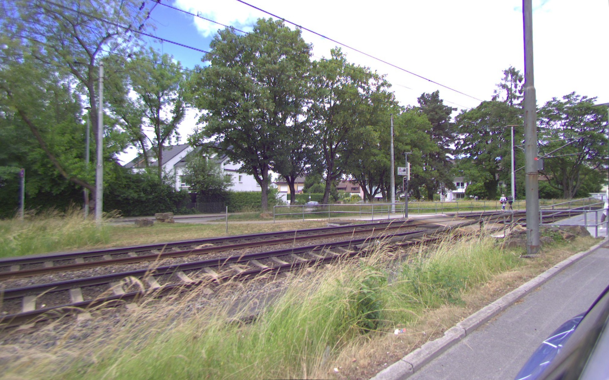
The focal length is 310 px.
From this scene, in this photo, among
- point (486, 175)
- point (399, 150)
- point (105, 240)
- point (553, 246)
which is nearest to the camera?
point (553, 246)

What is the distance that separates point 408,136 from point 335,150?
29.5ft

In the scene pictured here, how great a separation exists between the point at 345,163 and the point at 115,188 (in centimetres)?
2034

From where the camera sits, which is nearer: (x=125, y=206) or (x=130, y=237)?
(x=130, y=237)

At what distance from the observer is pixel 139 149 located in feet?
126

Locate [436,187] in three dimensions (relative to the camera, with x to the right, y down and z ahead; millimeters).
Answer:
(20100, 150, 46343)

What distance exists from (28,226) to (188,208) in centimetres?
2328

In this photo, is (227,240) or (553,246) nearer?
(553,246)

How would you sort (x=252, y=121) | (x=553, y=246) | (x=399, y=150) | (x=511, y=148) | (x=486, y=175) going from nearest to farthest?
(x=553, y=246) < (x=252, y=121) < (x=399, y=150) < (x=511, y=148) < (x=486, y=175)

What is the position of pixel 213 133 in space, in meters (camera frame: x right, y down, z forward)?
(-6.24, -3.71, 22.71)

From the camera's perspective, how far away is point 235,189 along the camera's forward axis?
47298 millimetres

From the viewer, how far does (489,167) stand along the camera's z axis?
46370 millimetres

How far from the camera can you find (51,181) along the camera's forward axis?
23439mm

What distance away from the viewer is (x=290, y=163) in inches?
872

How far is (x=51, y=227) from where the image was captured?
12877mm

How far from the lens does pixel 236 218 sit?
67.6ft

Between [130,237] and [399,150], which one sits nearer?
[130,237]

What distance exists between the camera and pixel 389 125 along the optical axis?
1100 inches

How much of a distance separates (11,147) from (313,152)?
75.4 ft

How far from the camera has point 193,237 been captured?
42.3 ft

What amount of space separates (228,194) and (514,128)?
118 feet

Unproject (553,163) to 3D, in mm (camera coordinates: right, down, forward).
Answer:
(39041, -3385, 48519)

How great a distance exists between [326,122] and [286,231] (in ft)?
56.9
